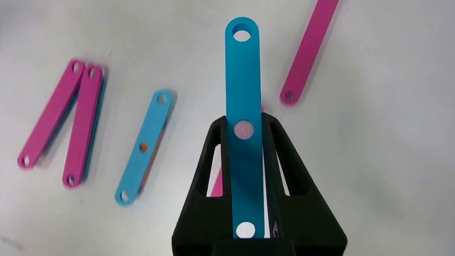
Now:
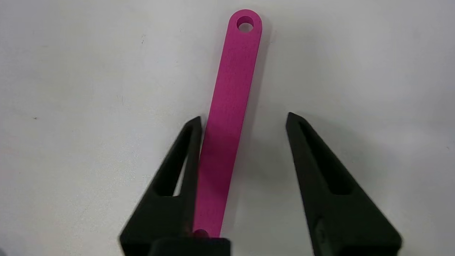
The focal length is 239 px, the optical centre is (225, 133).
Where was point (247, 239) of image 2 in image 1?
[313, 108]
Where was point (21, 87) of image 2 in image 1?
[197, 9]
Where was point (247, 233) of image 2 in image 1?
[313, 104]
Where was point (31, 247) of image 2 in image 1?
[191, 95]
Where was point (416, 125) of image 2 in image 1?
[424, 60]
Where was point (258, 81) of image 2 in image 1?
[334, 23]
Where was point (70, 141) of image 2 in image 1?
[221, 41]
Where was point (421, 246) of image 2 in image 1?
[413, 126]
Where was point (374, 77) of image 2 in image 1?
[404, 29]
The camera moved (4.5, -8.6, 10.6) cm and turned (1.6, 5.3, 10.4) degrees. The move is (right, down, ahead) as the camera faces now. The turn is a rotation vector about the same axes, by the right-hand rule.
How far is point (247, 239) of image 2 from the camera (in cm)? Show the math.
In image 1: (313, 108)
Lens distortion: small
With the camera's turn undone = (313, 108) rotated by (-1.6, -5.3, -10.4) degrees = (283, 102)
Parallax in y = 102 − 239 = -137 px
Pixels from centre = 102 − 133 = -31 px
Depth = (focal length × move down − pixels from centre × move ahead) ÷ parallax = (239 × (-8.6) − (-31) × 10.6) ÷ (-137) = (-2055.4 − (-328.6)) ÷ (-137) = -1726.8 ÷ (-137) = 12.6 cm
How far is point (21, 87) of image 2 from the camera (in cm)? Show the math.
In image 1: (197, 9)
Lens distortion: small
With the camera's turn undone = (197, 9) rotated by (-1.6, -5.3, -10.4) degrees = (153, 24)
Parallax in x = 153 − 21 = 132 px
Pixels from centre = 153 − 225 = -72 px
Depth = (focal length × move right − pixels from centre × move ahead) ÷ parallax = (239 × 4.5 − (-72) × 10.6) ÷ 132 = (1075.5 − (-763.2)) ÷ 132 = 1838.7 ÷ 132 = 13.9 cm
